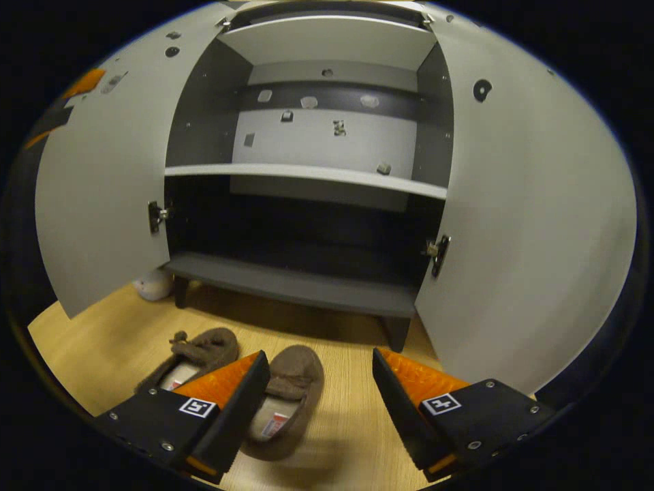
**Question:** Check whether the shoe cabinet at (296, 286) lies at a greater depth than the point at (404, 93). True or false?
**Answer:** false

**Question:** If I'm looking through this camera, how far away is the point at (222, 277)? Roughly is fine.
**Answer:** 13 inches from the camera.

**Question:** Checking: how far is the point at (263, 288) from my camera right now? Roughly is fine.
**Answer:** The camera is 13 inches from the point at (263, 288).

